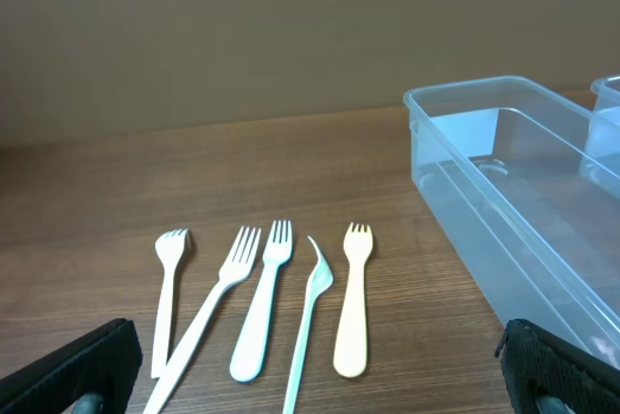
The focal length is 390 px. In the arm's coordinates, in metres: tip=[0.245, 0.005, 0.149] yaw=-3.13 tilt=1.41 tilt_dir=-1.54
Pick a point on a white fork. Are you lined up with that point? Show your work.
White fork: pixel (249, 350)
Where the gripper would land if lowered vertically: below the picture
Gap right in the picture ≈ -0.067 m
Gap up in the picture ≈ 0.102 m
Picture right, in the arm's axes = (cos(yaw), sin(yaw)) = (cos(-3.13), sin(-3.13)) = (-1.000, -0.012)
Picture up, in the arm's axes = (-sin(yaw), cos(yaw)) = (0.012, -1.000)
Move = gap right * picture right + gap up * picture up = -0.067 * (-1.000, -0.012) + 0.102 * (0.012, -1.000) = (0.068, -0.101) m
Target = tip + move = (0.245, 0.005) + (0.068, -0.101) = (0.313, -0.096) m
Distance to move = sqrt(0.068^2 + (-0.101)^2) = 0.122 m
Lined up (within 0.02 m)? 0.122 >= 0.02, so no
